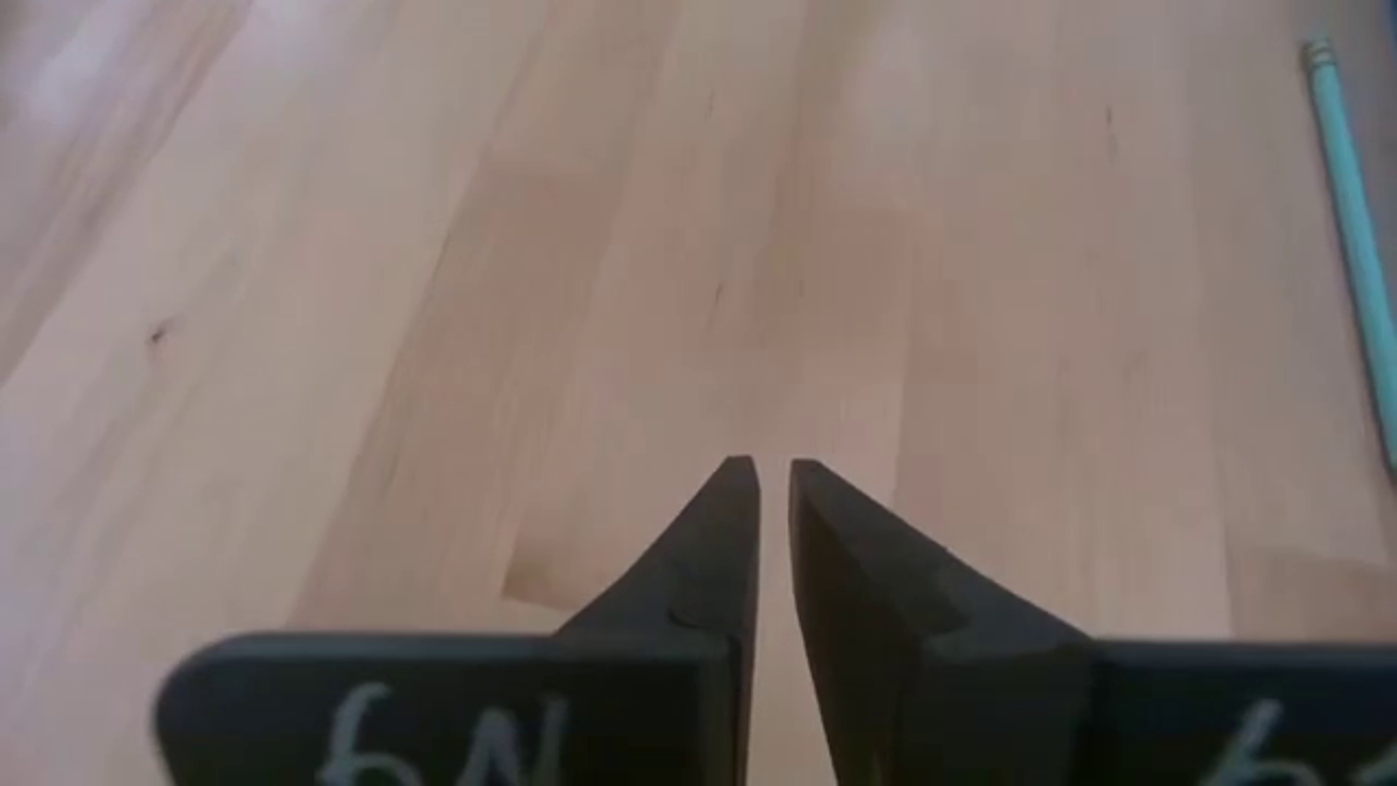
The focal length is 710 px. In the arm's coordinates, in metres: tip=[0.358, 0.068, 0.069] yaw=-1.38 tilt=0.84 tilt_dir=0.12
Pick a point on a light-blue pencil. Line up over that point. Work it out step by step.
Light-blue pencil: at (1345, 173)
Where the gripper would land: (713, 599)
Offset right in the image ≈ 0.231 m
Offset up in the image ≈ 0.154 m
Image right, in the arm's axes = (cos(yaw), sin(yaw)) = (cos(-1.38), sin(-1.38)) = (0.190, -0.982)
Image up, in the arm's axes = (-sin(yaw), cos(yaw)) = (0.982, 0.190)
Move = offset right · image right + offset up · image up = 0.231 · (0.190, -0.982) + 0.154 · (0.982, 0.190) = (0.195, -0.198) m
Target = tip + move = (0.358, 0.068) + (0.195, -0.198) = (0.553, -0.130) m
Length of the move = √(0.195² + (-0.198)²) = 0.278 m
Lined up to begin with (within 0.02 m)? 0.278 ≥ 0.02, so no
